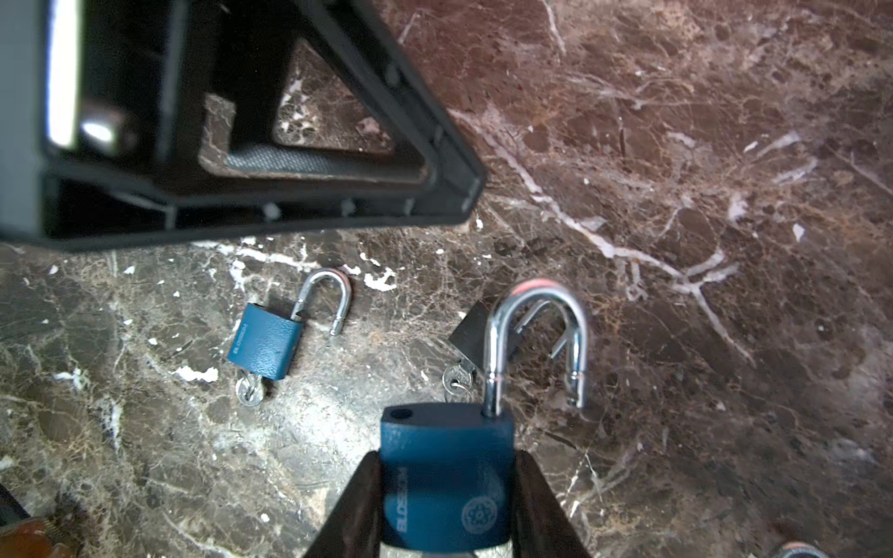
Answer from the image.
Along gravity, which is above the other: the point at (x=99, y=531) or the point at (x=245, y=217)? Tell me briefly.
It's the point at (x=245, y=217).
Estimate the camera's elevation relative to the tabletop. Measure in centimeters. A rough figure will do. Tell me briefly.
The camera is at 19 cm.
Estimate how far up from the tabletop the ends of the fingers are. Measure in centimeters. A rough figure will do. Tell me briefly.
The tips are 9 cm up.
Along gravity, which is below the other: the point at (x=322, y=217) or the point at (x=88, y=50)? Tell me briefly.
The point at (x=322, y=217) is lower.
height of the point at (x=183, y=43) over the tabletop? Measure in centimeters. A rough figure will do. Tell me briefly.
It's 15 cm up.
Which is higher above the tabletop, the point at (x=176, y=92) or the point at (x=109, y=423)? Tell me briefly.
The point at (x=176, y=92) is higher.
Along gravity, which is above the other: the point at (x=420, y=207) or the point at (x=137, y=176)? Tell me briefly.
The point at (x=137, y=176) is higher.
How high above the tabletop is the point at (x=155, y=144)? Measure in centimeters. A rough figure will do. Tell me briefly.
It's 15 cm up.
